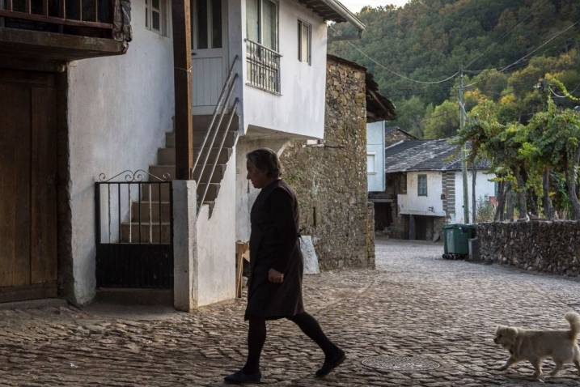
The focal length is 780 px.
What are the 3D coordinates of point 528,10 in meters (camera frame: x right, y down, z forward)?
(17.39, -13.35, 56.90)

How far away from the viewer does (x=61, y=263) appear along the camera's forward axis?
9.73 meters

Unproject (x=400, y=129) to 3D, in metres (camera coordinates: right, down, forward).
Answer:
(8.45, -4.88, 59.96)

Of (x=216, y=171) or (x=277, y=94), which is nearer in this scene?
(x=216, y=171)

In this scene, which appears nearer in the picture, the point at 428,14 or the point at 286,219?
the point at 286,219

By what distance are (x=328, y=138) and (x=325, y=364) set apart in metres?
14.6

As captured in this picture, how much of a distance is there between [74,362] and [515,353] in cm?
386

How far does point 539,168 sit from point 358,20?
27.1 ft

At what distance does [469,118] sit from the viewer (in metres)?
29.2

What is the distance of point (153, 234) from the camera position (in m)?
11.0

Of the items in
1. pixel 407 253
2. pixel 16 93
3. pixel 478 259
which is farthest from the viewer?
pixel 407 253

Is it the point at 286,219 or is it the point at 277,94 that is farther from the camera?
the point at 277,94

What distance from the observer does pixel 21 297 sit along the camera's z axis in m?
9.28

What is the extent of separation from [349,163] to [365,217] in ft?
5.54

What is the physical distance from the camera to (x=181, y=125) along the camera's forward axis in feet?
32.9

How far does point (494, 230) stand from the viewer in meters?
27.0

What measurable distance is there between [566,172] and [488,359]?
16853 millimetres

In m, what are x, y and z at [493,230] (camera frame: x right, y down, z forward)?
(7.08, 1.28, 27.23)

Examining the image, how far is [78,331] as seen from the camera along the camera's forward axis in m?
8.47

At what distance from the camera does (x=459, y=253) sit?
31278mm

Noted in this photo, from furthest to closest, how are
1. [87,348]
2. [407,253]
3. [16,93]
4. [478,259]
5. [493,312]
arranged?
[407,253] > [478,259] > [493,312] > [16,93] > [87,348]

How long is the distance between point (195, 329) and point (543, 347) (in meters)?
4.04

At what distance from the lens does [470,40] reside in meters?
57.0
